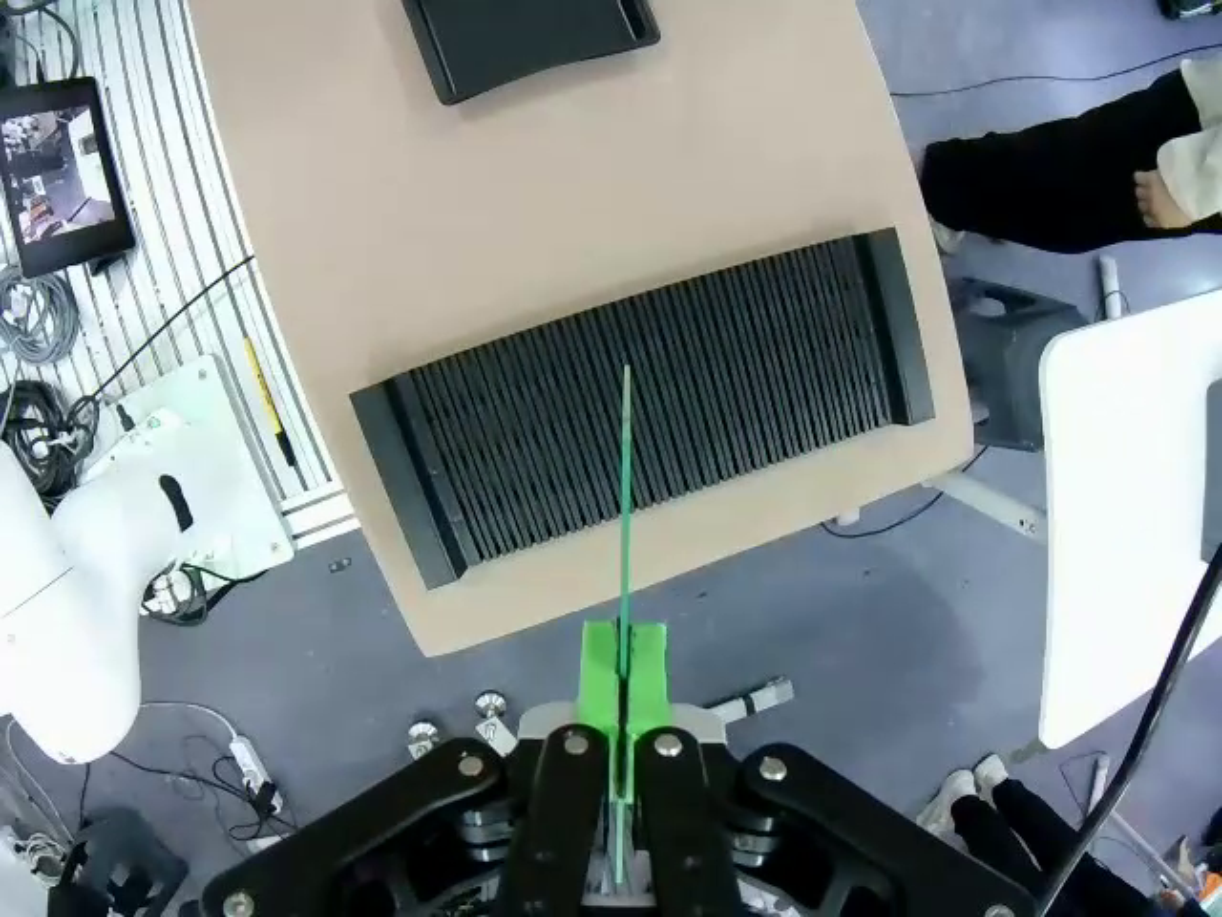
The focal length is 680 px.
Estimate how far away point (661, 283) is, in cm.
57.4
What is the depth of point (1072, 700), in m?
0.787
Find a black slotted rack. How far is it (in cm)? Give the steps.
Position in the image: (764, 383)
Endpoints: (618, 301), (684, 494)
Span in pixels = √((684 - 618)² + (494 - 301)²) = 204 px
True span ≈ 17.7 cm
Depth = focal length · true span / span in pixels = 680 · 17.7 / 204 = 59.0 cm
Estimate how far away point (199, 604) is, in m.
0.683
